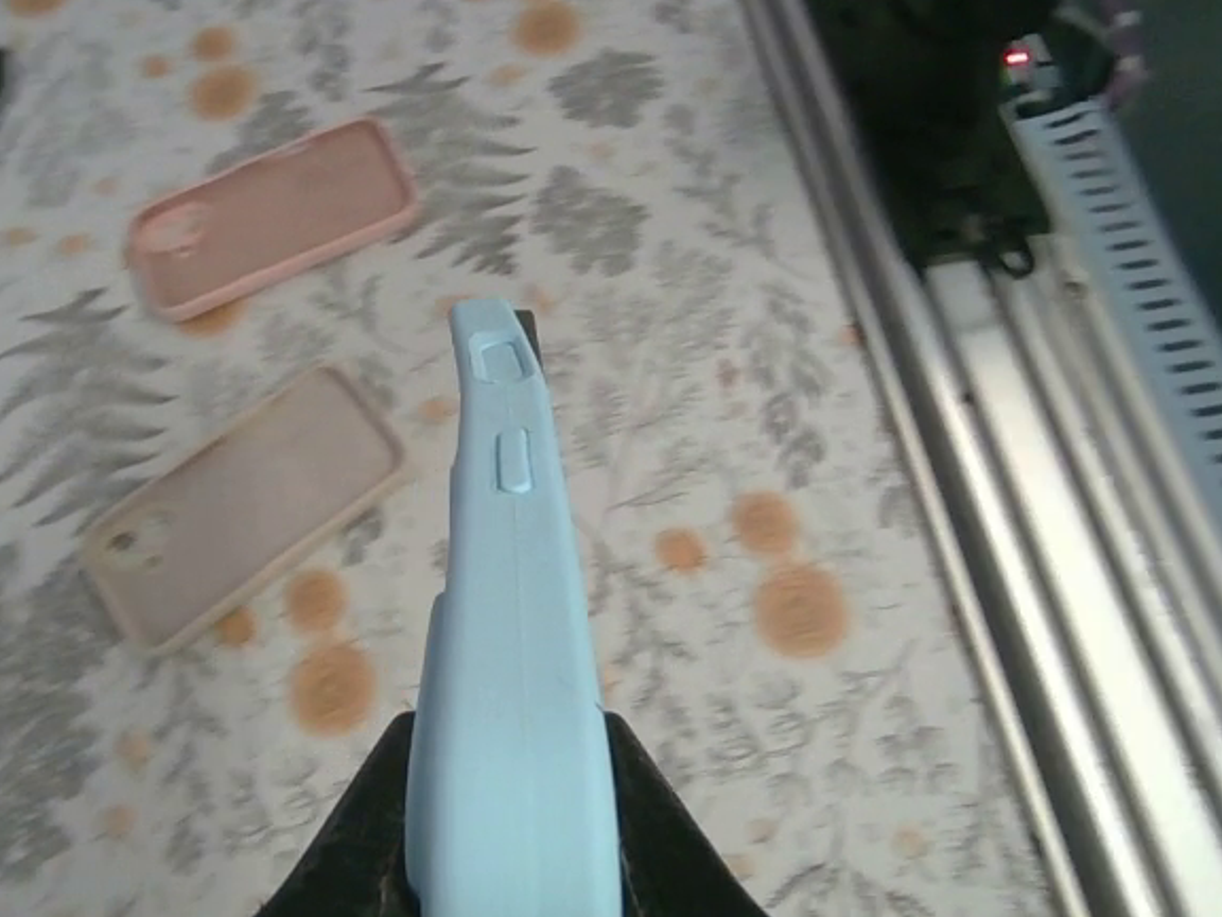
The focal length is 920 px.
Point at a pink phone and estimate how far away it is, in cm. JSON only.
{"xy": [319, 196], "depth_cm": 50.2}
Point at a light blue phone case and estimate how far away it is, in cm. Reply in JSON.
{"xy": [514, 860], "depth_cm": 6.5}
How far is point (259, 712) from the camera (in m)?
0.40
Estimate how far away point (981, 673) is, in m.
0.37
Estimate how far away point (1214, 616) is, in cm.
36.4
